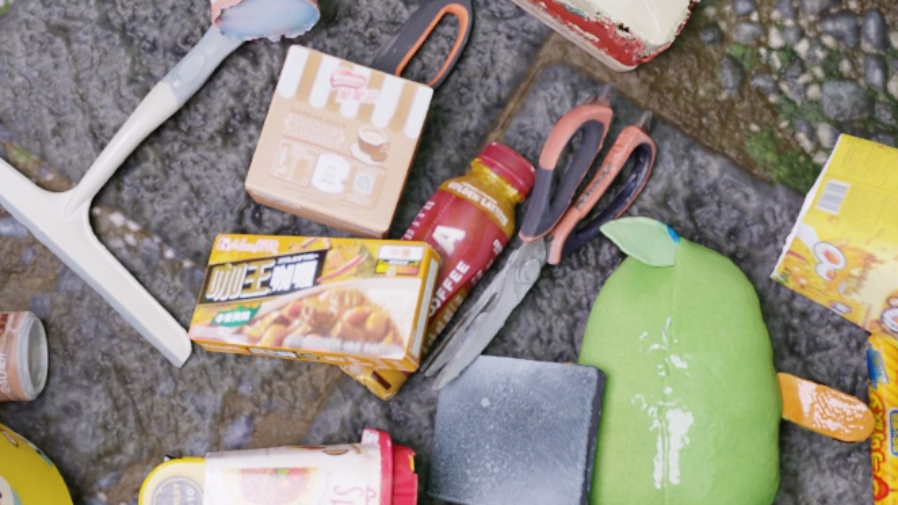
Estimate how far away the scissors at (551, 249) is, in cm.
77.5
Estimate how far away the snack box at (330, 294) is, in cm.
77.2
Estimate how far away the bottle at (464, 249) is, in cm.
79.2
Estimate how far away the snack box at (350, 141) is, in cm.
79.1
